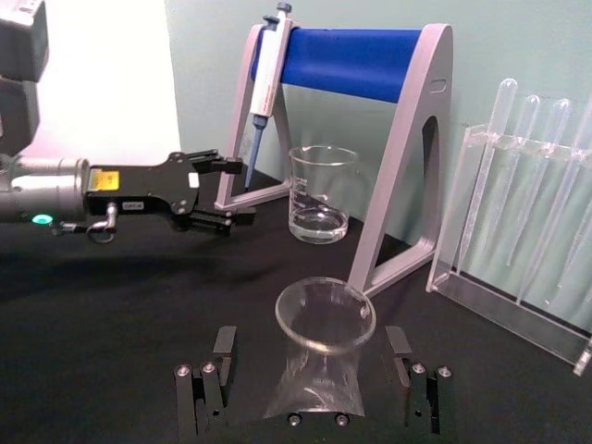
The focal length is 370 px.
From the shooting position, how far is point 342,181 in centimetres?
47.4

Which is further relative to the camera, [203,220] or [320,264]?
[320,264]

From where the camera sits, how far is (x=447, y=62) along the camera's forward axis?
1.109ft

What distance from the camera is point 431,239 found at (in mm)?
469

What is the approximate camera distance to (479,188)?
37.0cm

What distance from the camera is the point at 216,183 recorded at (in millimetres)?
689

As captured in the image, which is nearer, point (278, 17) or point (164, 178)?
point (164, 178)

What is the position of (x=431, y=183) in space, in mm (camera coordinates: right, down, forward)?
(161, -45, 425)

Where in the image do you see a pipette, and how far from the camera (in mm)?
(267, 55), 457 mm

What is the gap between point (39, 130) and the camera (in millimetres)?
868

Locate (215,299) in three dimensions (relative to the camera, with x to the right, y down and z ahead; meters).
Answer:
(-0.084, 0.083, 0.394)

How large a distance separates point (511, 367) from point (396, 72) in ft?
0.963

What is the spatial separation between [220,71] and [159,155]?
38.0 centimetres

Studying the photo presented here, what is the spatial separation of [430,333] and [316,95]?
400mm

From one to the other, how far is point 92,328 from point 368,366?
0.261 metres

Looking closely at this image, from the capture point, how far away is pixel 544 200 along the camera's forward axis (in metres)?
0.366

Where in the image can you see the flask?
[324, 370]

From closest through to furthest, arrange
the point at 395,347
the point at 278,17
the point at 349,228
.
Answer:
the point at 395,347, the point at 278,17, the point at 349,228

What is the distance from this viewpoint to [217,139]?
2.935 feet
